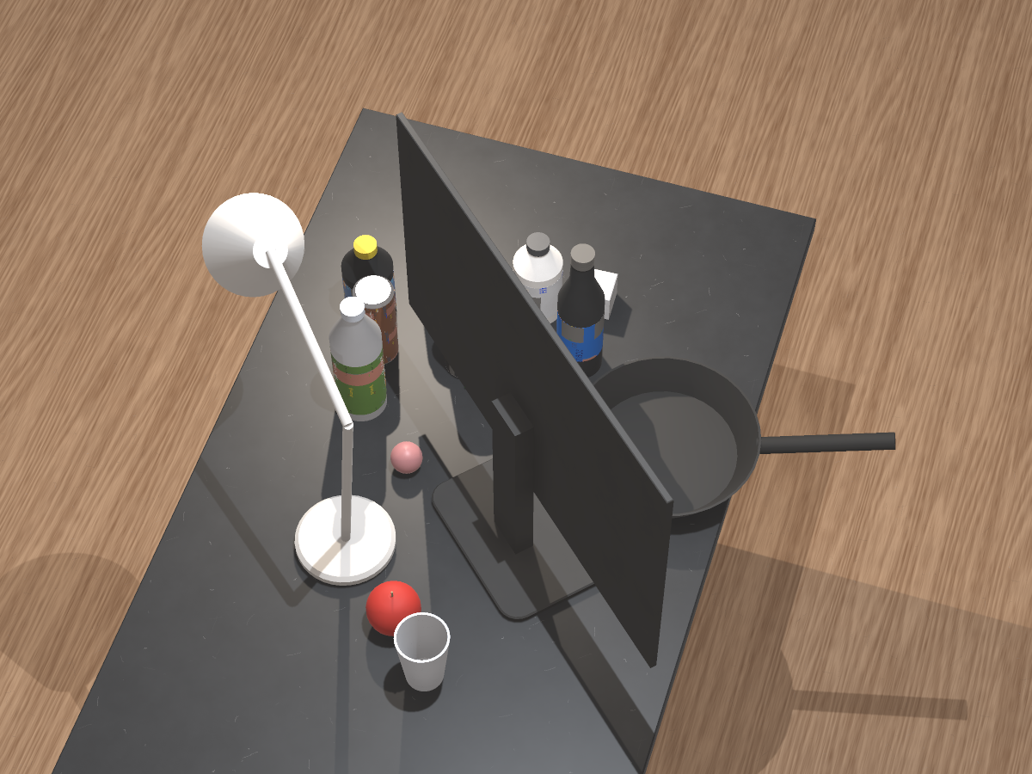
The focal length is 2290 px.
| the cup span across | 0.06m |
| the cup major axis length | 0.10m |
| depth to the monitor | 2.61m |
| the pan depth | 2.94m |
